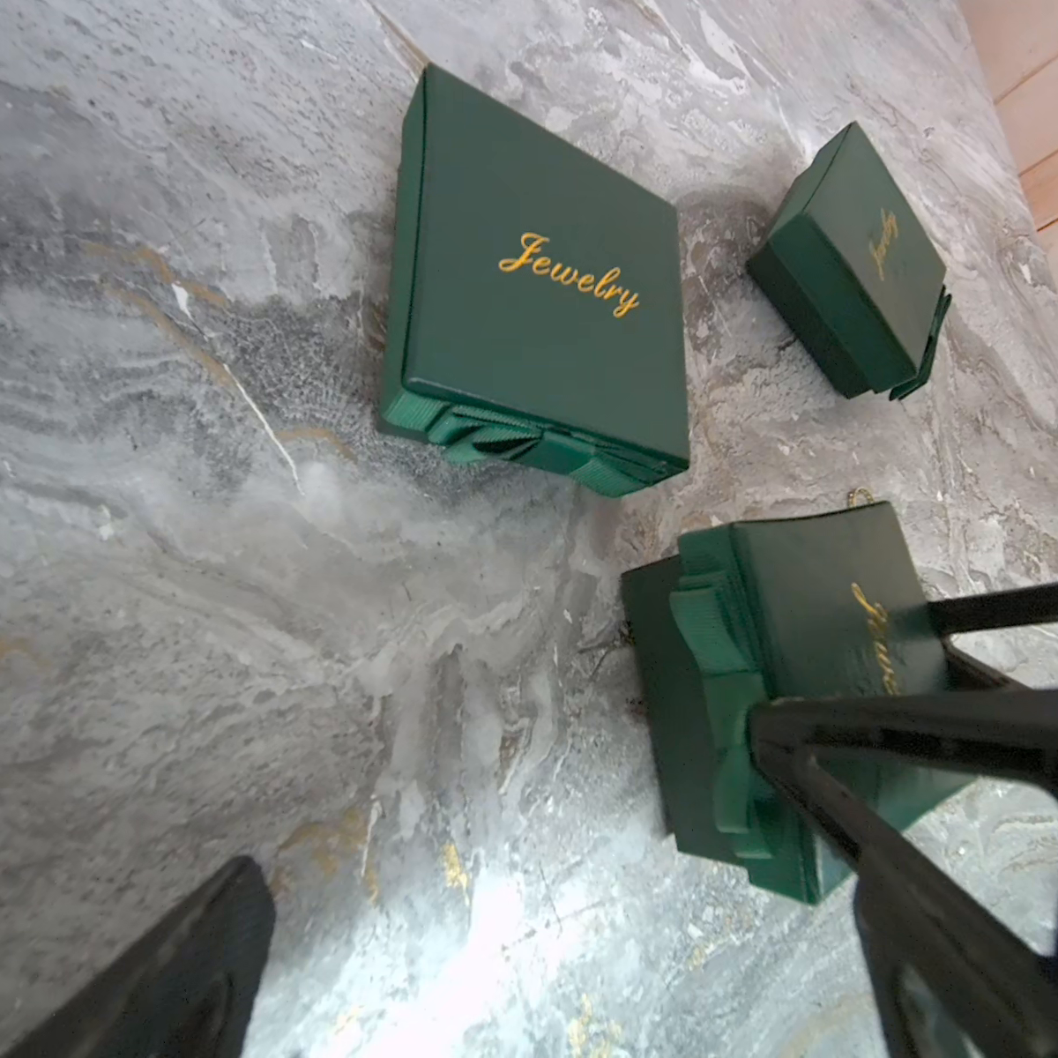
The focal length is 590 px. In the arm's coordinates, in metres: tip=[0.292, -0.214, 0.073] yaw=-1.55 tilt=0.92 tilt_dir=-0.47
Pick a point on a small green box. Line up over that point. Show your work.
Small green box: at (850, 270)
Going straight down, the gripper lands at: (431, 832)
Offset right in the image ≈ 0.150 m
Offset up in the image ≈ 0.191 m
Image right, in the arm's axes = (cos(yaw), sin(yaw)) = (cos(-1.55), sin(-1.55)) = (0.021, -1.000)
Image up, in the arm's axes = (-sin(yaw), cos(yaw)) = (1.000, 0.021)
Move = offset right · image right + offset up · image up = 0.150 · (0.021, -1.000) + 0.191 · (1.000, 0.021) = (0.194, -0.146) m
New position = tip + move = (0.292, -0.214) + (0.194, -0.146) = (0.486, -0.360) m
Length of the move = √(0.194² + (-0.146)²) = 0.243 m
Lined up before the move (within 0.02 m)? 0.243 ≥ 0.02, so no
